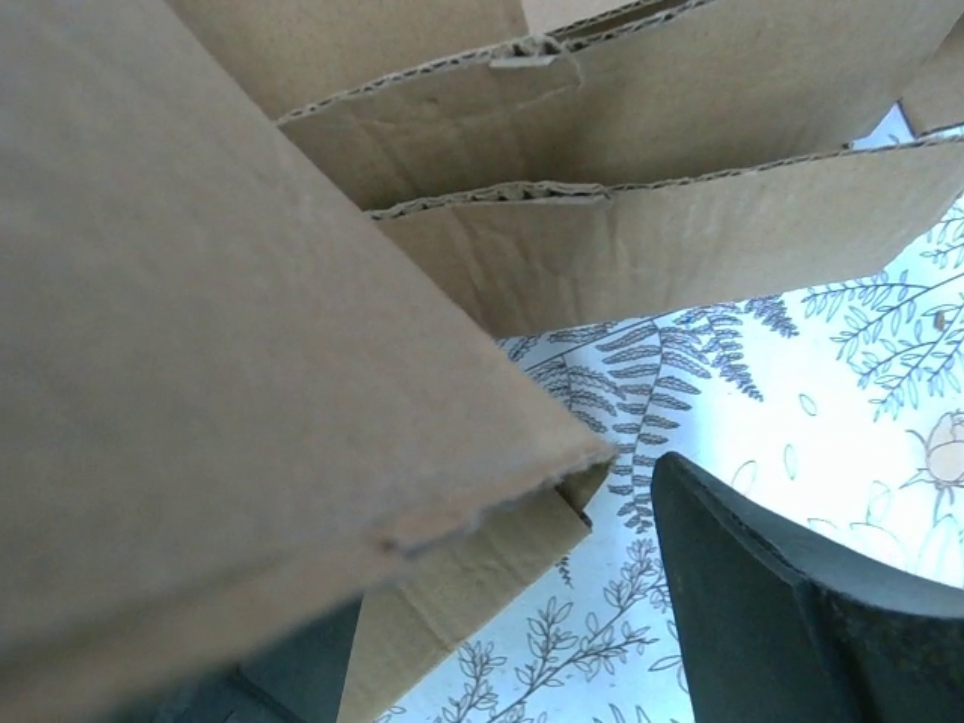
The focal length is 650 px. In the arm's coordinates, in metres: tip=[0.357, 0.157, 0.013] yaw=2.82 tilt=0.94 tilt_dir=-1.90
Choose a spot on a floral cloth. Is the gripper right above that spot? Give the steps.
Floral cloth: pixel (909, 402)
Going straight down, the gripper lands at: (510, 445)
Offset right in the image ≈ 0.102 m
Offset up in the image ≈ 0.010 m
Image right, in the arm's axes = (cos(yaw), sin(yaw)) = (cos(2.82), sin(2.82)) = (-0.949, 0.316)
Image up, in the arm's axes = (-sin(yaw), cos(yaw)) = (-0.316, -0.949)
Move = offset right · image right + offset up · image up = 0.102 · (-0.949, 0.316) + 0.010 · (-0.316, -0.949) = (-0.100, 0.023) m
New position = tip + move = (0.357, 0.157) + (-0.100, 0.023) = (0.257, 0.180) m
Length of the move = √((-0.100)² + 0.023²) = 0.103 m
Lined up (within 0.02 m)? 0.103 ≥ 0.02, so no
